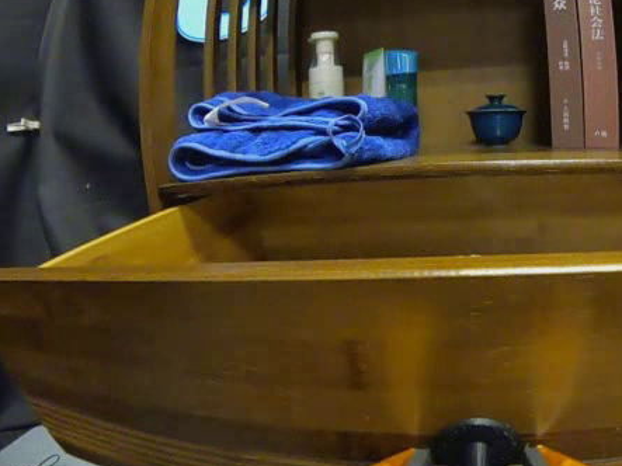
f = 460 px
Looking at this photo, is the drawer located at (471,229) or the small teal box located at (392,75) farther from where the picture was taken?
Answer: the small teal box
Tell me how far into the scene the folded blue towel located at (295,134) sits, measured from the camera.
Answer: 33.6 cm
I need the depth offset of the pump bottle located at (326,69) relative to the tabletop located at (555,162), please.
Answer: 27.0 cm
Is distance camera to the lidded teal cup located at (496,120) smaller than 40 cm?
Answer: no
